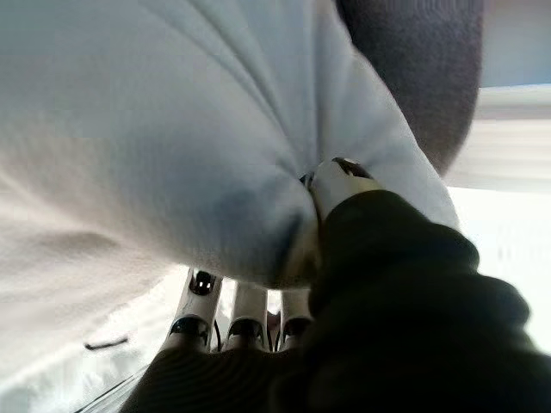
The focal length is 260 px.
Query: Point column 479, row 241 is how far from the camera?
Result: The camera sees point column 479, row 241 at a depth of 1506 mm.
